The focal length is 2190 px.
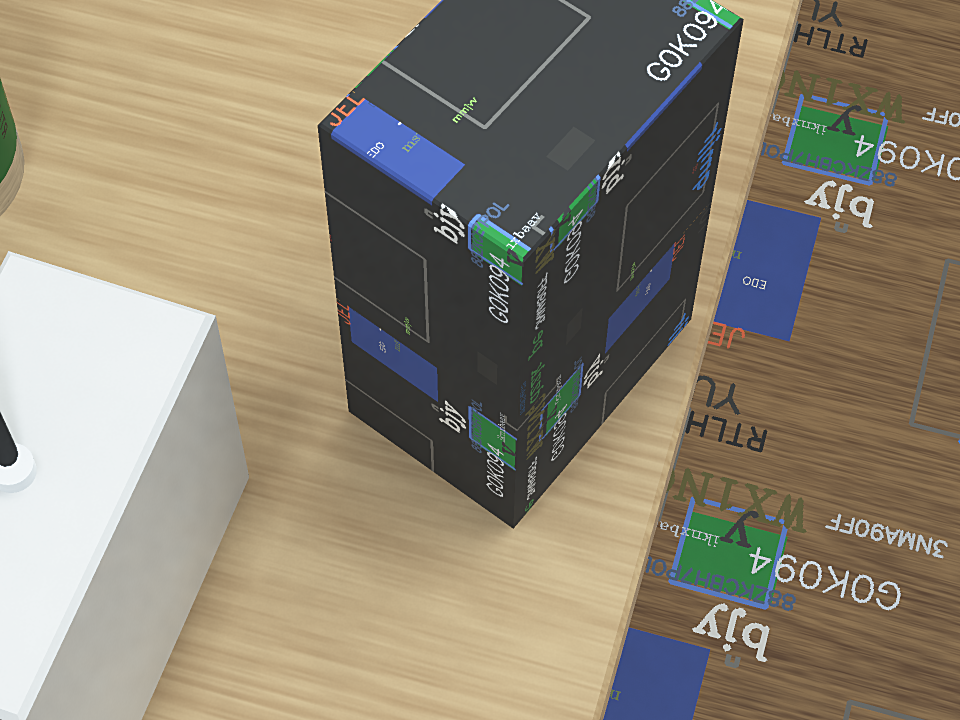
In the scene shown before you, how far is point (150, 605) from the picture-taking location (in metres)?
0.637

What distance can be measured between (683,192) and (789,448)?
110.9cm

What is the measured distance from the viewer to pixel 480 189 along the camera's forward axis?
563mm

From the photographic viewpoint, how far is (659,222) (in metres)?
0.635

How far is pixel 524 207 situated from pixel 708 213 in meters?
0.128

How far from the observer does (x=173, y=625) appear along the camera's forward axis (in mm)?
668

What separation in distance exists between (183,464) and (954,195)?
4.320 feet

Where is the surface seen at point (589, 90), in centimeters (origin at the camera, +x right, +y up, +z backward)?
(2.9, 7.1, -57.8)

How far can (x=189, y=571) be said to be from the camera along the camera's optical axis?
2.190 feet

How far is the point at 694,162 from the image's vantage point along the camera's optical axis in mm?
630

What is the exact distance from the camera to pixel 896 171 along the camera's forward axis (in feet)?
6.073

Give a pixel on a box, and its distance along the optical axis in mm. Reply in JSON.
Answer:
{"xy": [522, 225], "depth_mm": 558}

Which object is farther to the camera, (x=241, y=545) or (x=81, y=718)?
(x=241, y=545)

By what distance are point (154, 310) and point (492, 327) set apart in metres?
0.096

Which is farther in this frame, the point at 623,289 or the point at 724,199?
the point at 724,199

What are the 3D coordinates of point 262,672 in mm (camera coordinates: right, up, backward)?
(-67, -96, -674)

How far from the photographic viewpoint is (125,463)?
0.588 metres

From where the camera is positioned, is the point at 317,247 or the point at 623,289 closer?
the point at 623,289
